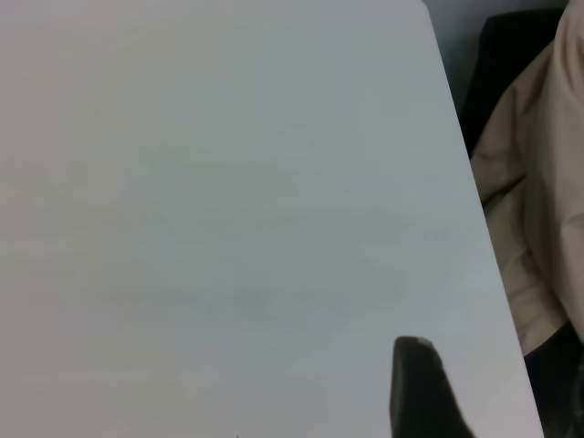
the spot at (x=263, y=213) rearward offset from the spot at (x=18, y=328): 0.080 m
camera-to-spot at (x=75, y=93) distance: 0.604 m
range to the spot at (x=133, y=328): 0.476 m
the spot at (x=393, y=257) range from camera: 0.534 m
camera range to the spot at (x=63, y=185): 0.543 m
the spot at (x=336, y=247) distance from lens: 0.535 m
Euclidean the spot at (x=133, y=328)–the spot at (x=336, y=247): 0.199 m
